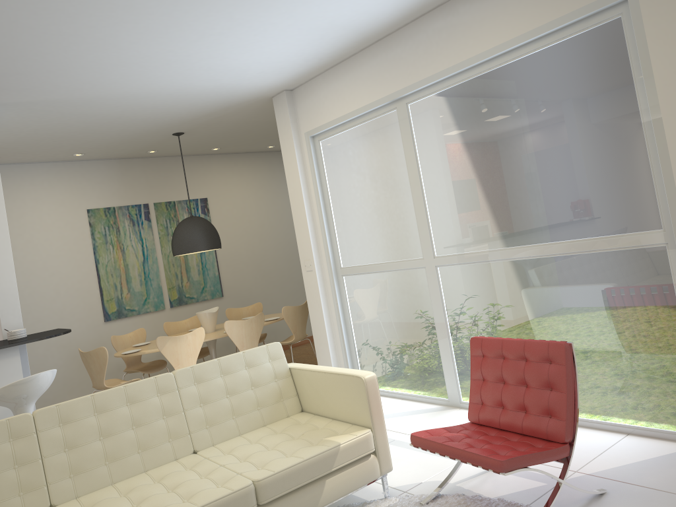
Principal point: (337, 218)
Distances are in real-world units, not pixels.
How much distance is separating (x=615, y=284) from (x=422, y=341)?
1.87m

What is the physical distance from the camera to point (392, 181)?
205 inches

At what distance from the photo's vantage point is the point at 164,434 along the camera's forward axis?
11.2 ft

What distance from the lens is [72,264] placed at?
7.53 m

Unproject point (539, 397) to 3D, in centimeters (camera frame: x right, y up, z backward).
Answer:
(108, -95, -312)

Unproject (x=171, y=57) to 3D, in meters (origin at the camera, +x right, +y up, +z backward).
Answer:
(-1.31, 1.28, -4.61)

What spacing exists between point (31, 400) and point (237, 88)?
328 cm

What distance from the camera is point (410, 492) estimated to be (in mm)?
3462

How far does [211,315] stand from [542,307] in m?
4.19

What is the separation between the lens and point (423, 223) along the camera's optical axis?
496 cm

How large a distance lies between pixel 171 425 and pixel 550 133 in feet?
10.0

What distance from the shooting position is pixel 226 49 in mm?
4658

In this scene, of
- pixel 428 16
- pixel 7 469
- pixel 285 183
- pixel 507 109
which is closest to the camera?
pixel 7 469

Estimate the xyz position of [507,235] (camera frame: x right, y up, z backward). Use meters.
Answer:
(1.25, -0.12, -4.32)

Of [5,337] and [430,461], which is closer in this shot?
[430,461]

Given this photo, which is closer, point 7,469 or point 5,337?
point 7,469

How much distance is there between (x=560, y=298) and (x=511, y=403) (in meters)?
1.07

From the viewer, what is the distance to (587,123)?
3.75 meters

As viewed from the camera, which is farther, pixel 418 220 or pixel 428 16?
pixel 418 220

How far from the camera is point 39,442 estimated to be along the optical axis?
120 inches

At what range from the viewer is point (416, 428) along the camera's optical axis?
4.56 meters

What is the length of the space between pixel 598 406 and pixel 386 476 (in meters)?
1.55

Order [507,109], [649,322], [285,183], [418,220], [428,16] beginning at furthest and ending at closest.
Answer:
[285,183] > [418,220] > [428,16] > [507,109] > [649,322]
